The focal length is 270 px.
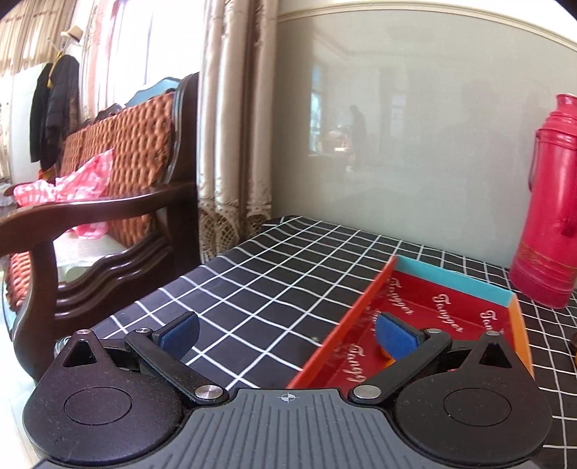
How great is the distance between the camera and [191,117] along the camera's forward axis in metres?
0.607

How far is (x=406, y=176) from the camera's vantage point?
0.494m

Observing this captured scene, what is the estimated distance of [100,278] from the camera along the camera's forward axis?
20.45 inches

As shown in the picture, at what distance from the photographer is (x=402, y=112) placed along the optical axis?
1.496 ft

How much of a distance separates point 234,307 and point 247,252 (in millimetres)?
148

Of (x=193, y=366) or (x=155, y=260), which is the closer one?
(x=193, y=366)

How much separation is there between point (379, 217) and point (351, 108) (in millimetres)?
245

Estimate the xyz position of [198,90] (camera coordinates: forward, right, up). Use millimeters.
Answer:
(543, -217, 383)

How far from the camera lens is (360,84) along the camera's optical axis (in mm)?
480

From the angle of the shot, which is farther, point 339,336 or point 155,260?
point 155,260

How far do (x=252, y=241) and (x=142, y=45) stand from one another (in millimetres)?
1323

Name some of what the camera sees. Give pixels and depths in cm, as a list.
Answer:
- wooden sofa (108, 201): 45.0 cm

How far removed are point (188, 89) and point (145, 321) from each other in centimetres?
60.2

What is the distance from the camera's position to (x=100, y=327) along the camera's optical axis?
0.230 meters

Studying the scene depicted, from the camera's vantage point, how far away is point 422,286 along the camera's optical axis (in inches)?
11.58

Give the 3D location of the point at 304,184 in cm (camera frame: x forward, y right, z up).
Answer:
(62.4, 3.9, 15.2)

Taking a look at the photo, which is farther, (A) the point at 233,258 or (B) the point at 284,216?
(B) the point at 284,216

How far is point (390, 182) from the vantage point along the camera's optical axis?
515mm
